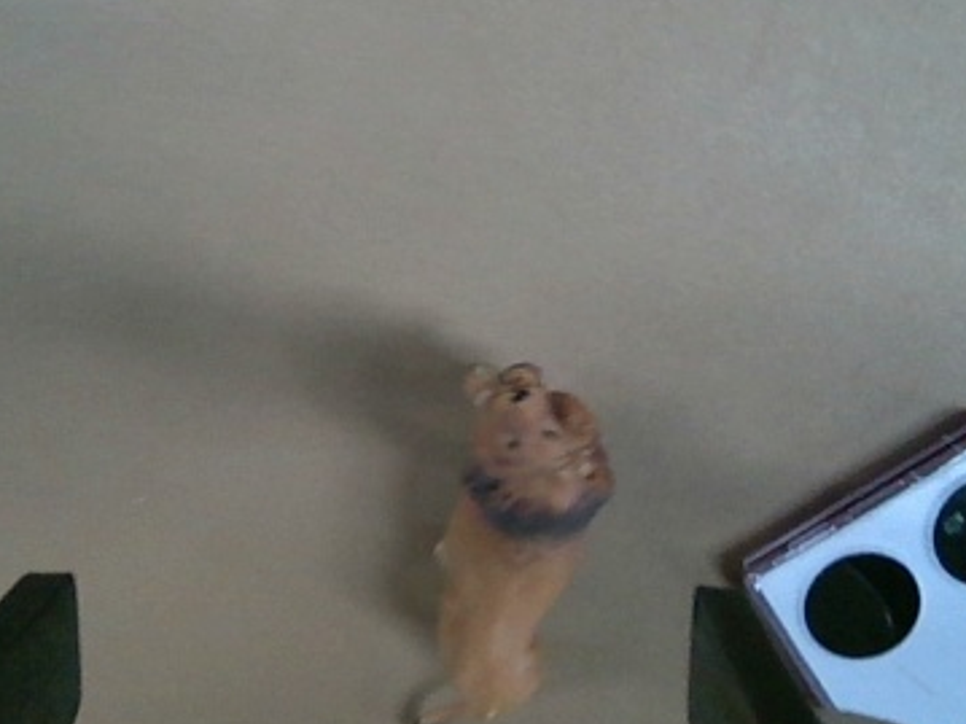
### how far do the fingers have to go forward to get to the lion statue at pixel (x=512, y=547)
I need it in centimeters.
7.2 cm

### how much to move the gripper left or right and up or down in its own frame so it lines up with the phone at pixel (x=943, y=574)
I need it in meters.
right 0.144 m and down 0.036 m

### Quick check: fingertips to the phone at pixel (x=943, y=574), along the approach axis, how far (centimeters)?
11.6 cm

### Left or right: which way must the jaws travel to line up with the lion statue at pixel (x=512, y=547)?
right

